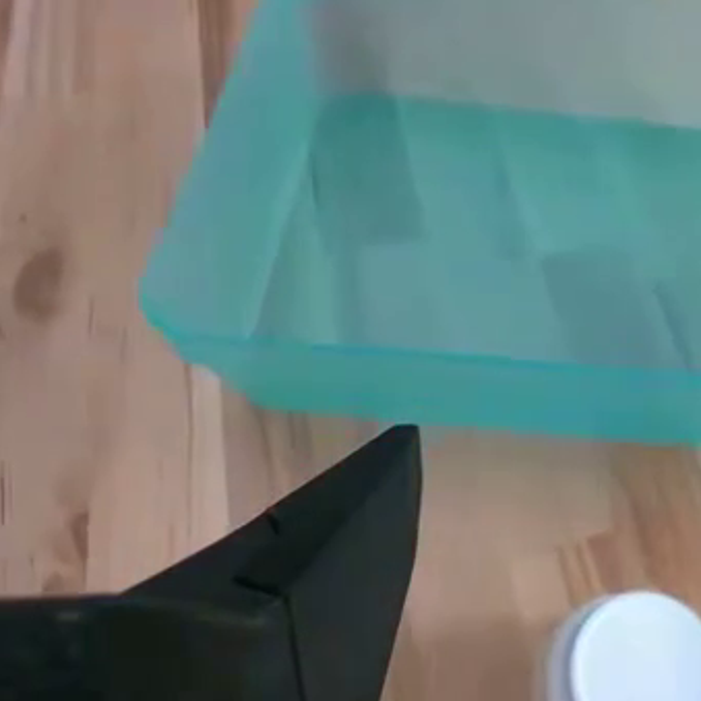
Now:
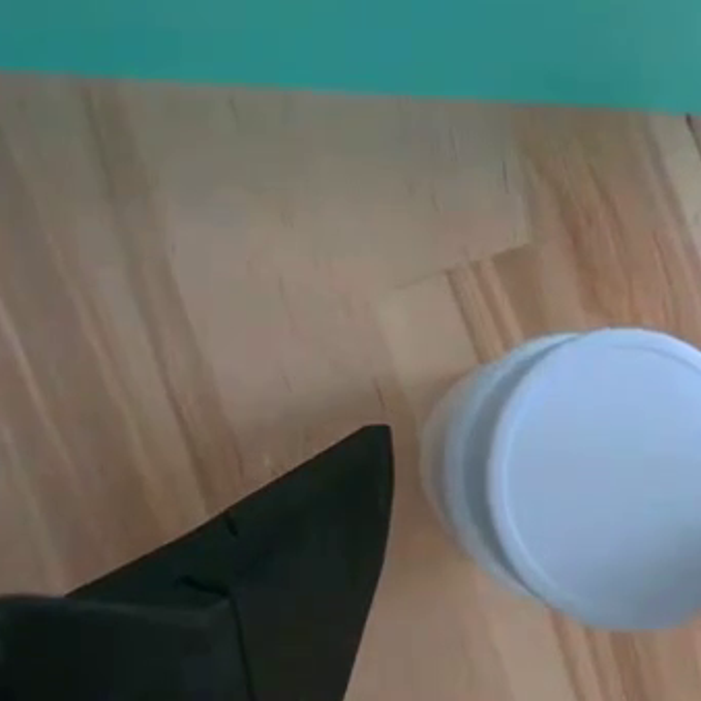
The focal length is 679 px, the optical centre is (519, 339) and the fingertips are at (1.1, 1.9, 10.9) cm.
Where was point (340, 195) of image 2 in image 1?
[495, 495]
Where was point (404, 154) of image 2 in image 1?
[536, 470]
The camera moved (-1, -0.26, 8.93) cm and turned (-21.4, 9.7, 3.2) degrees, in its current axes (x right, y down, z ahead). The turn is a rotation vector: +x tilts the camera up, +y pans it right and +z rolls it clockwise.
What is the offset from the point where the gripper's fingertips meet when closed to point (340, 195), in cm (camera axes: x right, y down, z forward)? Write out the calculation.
Match in image 1: (495, 495)
Lens distortion: small
Without the rotation = (495, 495) rotated by (21.4, -9.7, -3.2) degrees = (380, 242)
Shift in y = 242 - 195 = 47 px
Pixels from centre = 242 - 339 = -97 px
Depth = (focal length * move down - pixels from centre * move ahead) / shift = (679 * (-0.26) - (-97) * 8.93) / 47 = (-176.54 - (-866.21)) / 47 = 689.67 / 47 = 14.7 cm
Right of the camera = (x - centre x) * depth / focal length = (340 - 519) * 14.7 / 679 = -3.9 cm
Down from the camera = (y - centre y) * depth / focal length = (195 - 339) * 14.7 / 679 = -3.1 cm
From the fingertips = (right, down, depth) - fingertips = (-3.9, -3.1, 14.7) - (1.1, 1.9, 10.9) = (-5.0, -5.0, 3.8) cm
Between the fingers? no
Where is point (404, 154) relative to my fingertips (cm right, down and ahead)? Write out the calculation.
Match in image 1: (536, 470)
Lens distortion: small
Without the rotation = (536, 470) rotated by (21.4, -9.7, -3.2) degrees = (419, 215)
Shift in y = 215 - 154 = 61 px
Pixels from centre = 215 - 339 = -124 px
Depth = (focal length * move down - pixels from centre * move ahead) / shift = (679 * (-0.26) - (-124) * 8.93) / 61 = (-176.54 - (-1107.32)) / 61 = 930.78 / 61 = 15.3 cm
Right of the camera = (x - centre x) * depth / focal length = (404 - 519) * 15.3 / 679 = -2.6 cm
Down from the camera = (y - centre y) * depth / focal length = (154 - 339) * 15.3 / 679 = -4.2 cm
From the fingertips = (right, down, depth) - fingertips = (-2.6, -4.2, 15.3) - (1.1, 1.9, 10.9) = (-3.7, -6.1, 4.4) cm
Between the fingers? no
